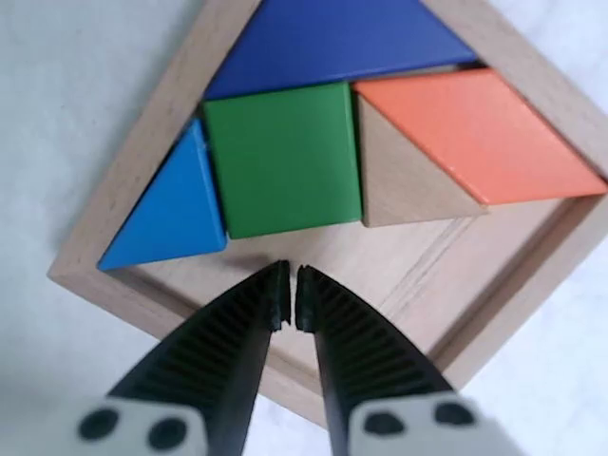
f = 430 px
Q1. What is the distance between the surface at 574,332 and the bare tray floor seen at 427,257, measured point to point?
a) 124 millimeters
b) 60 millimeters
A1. b) 60 millimeters

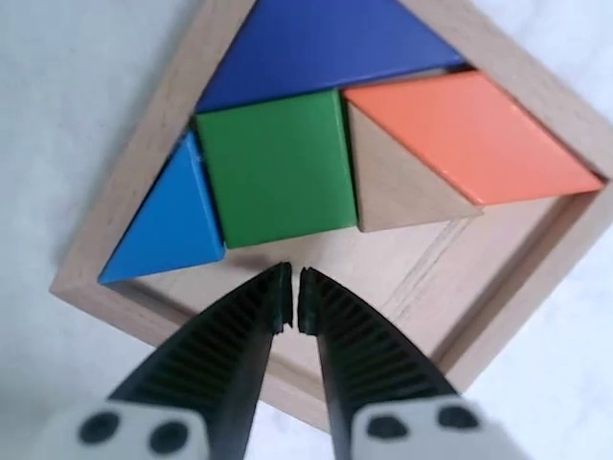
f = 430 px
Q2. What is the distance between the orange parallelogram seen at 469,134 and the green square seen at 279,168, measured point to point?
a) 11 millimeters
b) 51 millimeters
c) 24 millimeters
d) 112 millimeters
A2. b) 51 millimeters

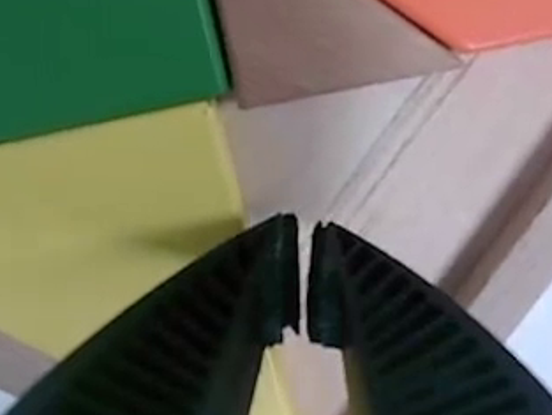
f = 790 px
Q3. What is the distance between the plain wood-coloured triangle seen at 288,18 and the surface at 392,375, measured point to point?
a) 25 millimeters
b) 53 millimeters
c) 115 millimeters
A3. b) 53 millimeters

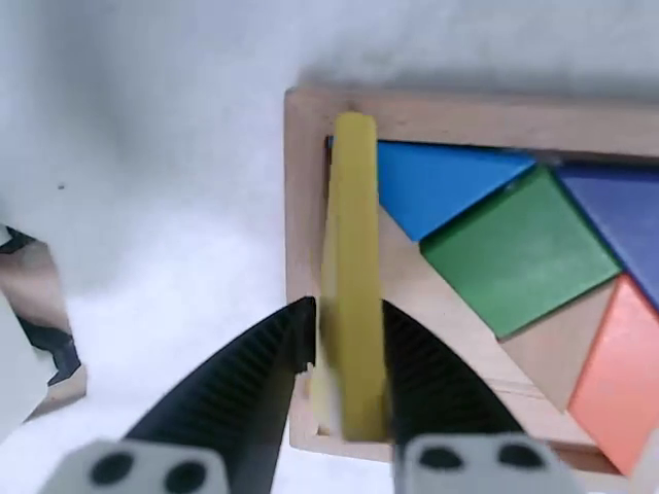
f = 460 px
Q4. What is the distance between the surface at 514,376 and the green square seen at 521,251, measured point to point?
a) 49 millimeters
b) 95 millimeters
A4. a) 49 millimeters

